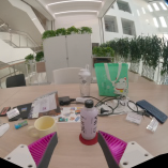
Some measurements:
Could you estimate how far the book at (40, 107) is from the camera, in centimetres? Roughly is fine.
It's about 57 cm away.
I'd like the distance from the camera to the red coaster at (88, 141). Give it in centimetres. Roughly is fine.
Close to 33 cm.
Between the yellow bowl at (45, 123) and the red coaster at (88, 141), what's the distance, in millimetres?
Somewhere around 214 mm.
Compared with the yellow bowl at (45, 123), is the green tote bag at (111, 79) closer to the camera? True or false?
false
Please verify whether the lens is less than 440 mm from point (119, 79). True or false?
false
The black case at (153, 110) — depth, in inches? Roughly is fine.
Roughly 19 in.
